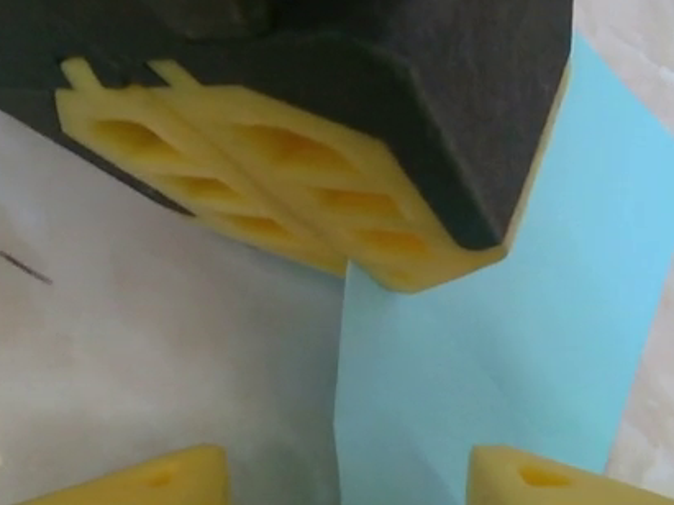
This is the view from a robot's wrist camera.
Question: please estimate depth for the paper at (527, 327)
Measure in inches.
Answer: 6.1

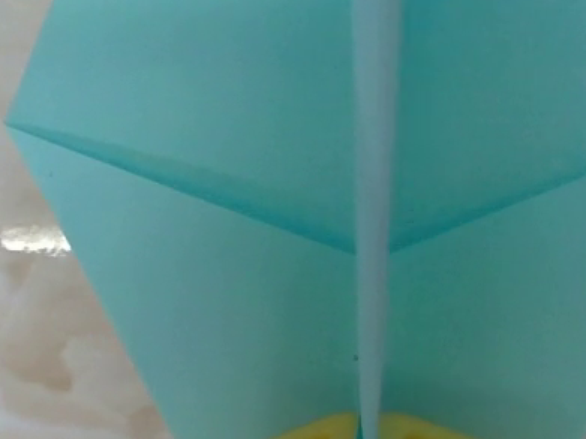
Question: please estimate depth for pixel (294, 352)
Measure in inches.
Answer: 3.8

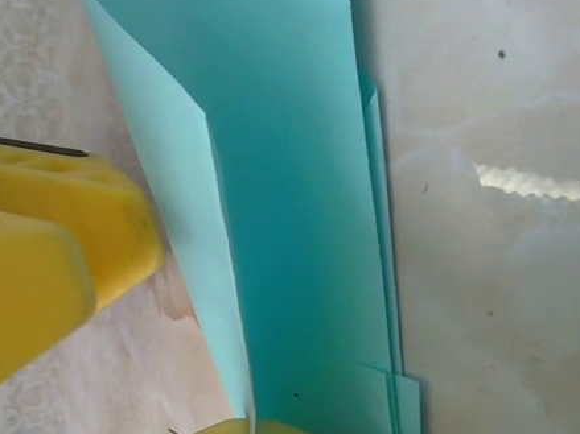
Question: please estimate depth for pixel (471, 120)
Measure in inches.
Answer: 2.7

